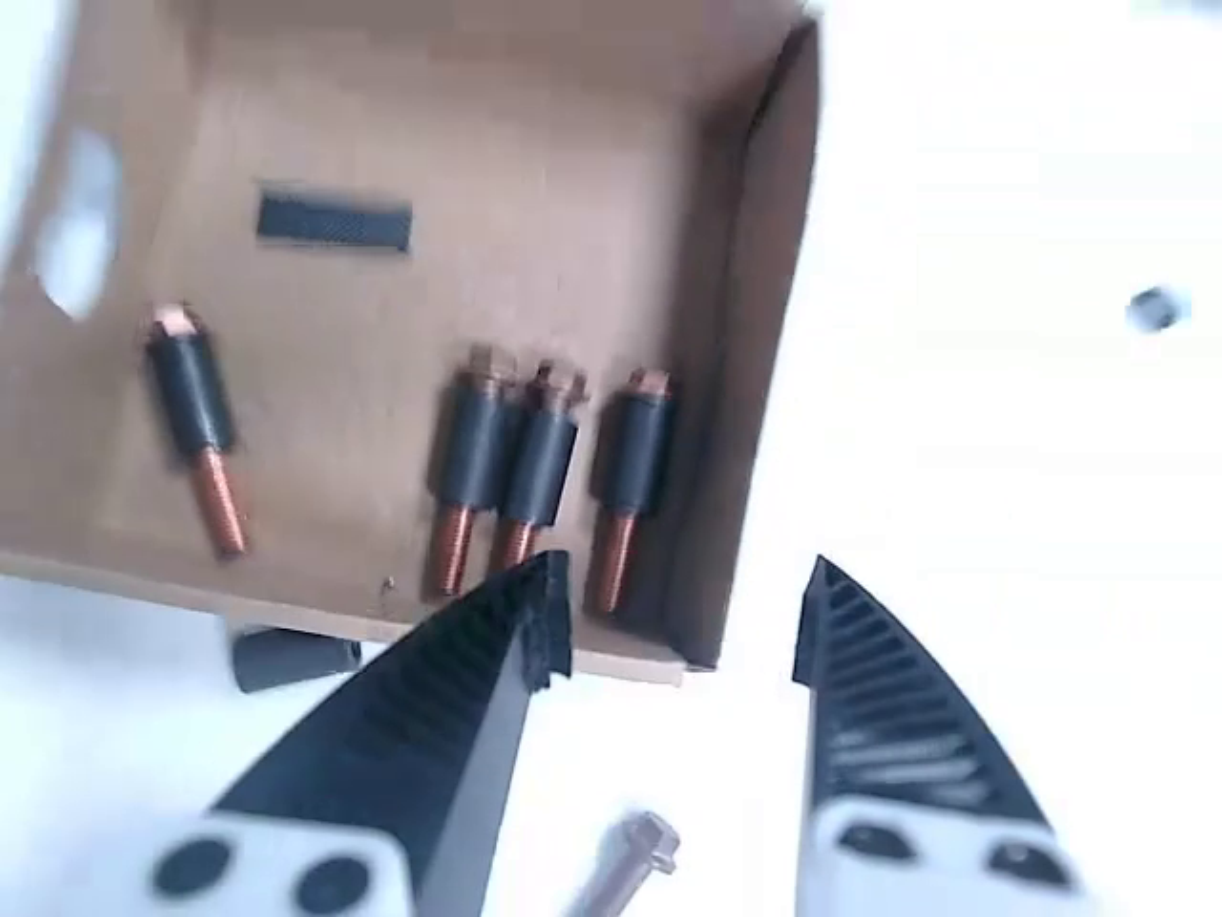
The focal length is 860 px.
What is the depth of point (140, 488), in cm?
26.4
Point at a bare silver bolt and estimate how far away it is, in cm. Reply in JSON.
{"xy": [634, 860], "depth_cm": 25.2}
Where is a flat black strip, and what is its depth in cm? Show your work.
Position in the image: (333, 220)
Endpoints: (259, 214), (411, 229)
Size in pixels = √((411 − 259)² + (229 − 214)²) = 153 px
Real size ≈ 4.7 cm
Depth = focal length × real size / size in pixels = 860 × 4.7 / 153 = 26.4 cm
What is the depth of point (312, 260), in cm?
27.3
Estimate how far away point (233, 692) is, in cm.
26.1
